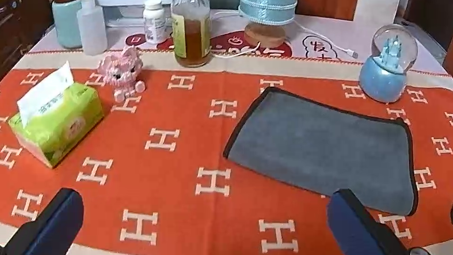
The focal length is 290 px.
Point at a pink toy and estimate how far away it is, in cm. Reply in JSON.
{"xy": [124, 72], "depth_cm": 50.0}
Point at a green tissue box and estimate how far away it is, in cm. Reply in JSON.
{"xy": [57, 119], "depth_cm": 39.5}
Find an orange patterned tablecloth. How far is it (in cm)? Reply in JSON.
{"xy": [166, 167], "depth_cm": 41.1}
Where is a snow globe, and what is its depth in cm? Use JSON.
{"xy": [388, 67], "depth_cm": 47.3}
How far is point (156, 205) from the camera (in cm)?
36.5
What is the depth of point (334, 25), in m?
0.772
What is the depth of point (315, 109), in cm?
48.5
